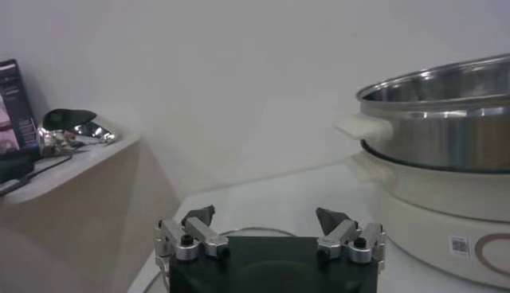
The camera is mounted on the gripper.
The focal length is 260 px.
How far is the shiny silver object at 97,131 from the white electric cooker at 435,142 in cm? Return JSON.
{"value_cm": 71.2}
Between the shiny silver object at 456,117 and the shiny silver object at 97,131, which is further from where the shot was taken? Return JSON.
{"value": "shiny silver object at 97,131"}
